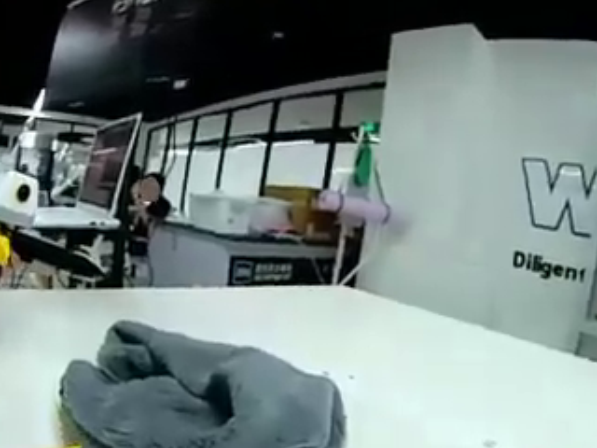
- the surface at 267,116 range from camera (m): 4.82
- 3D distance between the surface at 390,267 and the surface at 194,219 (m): 1.42
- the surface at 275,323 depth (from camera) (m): 0.69
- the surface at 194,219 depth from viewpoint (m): 2.60
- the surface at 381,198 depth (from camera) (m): 2.57
